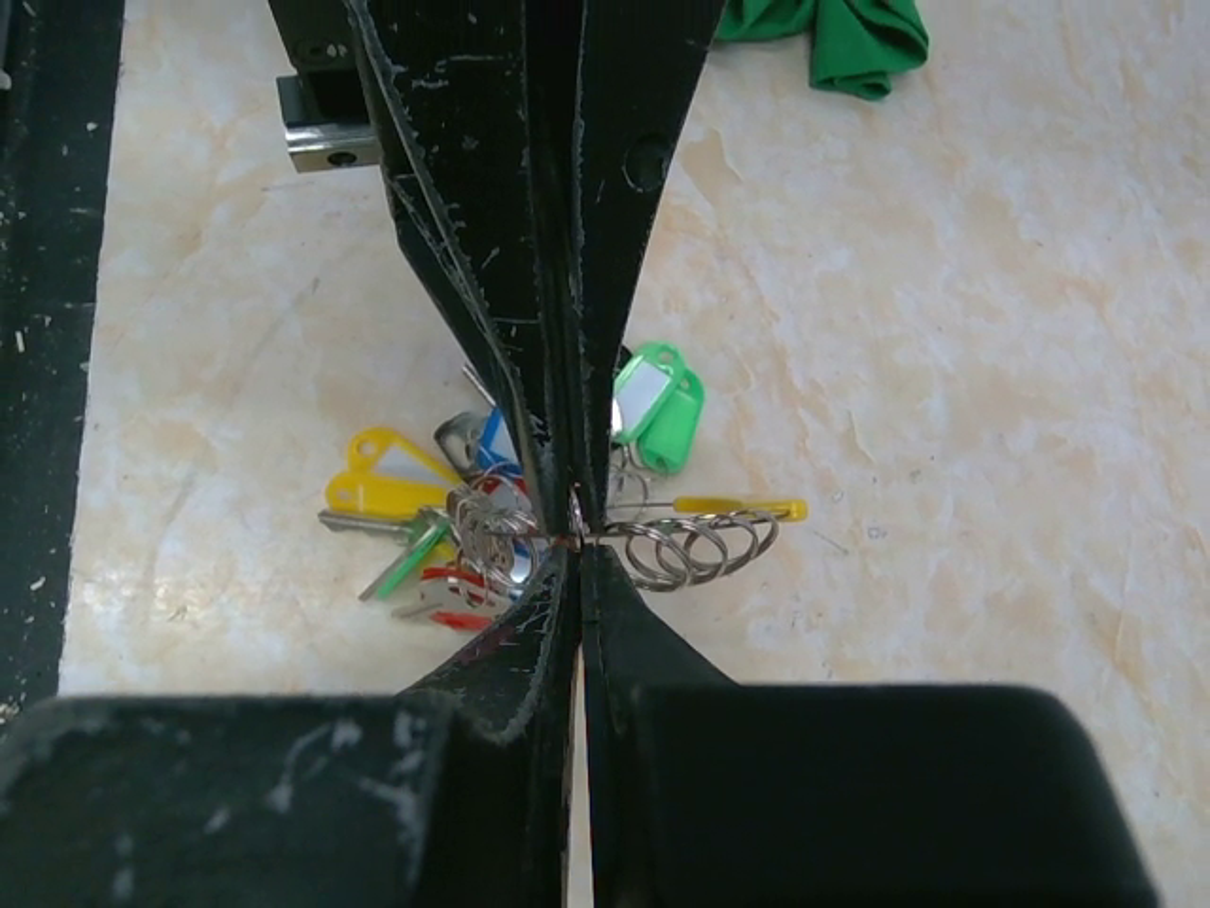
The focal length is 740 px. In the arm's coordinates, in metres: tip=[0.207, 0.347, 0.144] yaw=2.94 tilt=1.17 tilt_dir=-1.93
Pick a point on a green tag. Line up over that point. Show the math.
Green tag: at (666, 445)
Spot straight below the gripper: (464, 605)
Error right in the picture ≈ 0.077 m
Error up in the picture ≈ 0.065 m
Picture right, in the arm's axes = (cos(yaw), sin(yaw)) = (cos(2.94), sin(2.94)) = (-0.980, 0.200)
Picture up, in the arm's axes = (-sin(yaw), cos(yaw)) = (-0.200, -0.980)
Move = error right × picture right + error up × picture up = 0.077 × (-0.980, 0.200) + 0.065 × (-0.200, -0.980) = (-0.088, -0.048) m
Target = tip + move = (0.207, 0.347) + (-0.088, -0.048) = (0.119, 0.299) m
Distance to move = √((-0.088)² + (-0.048)²) = 0.100 m
Lined up already (within 0.02 m)? 0.100 ≥ 0.02, so no
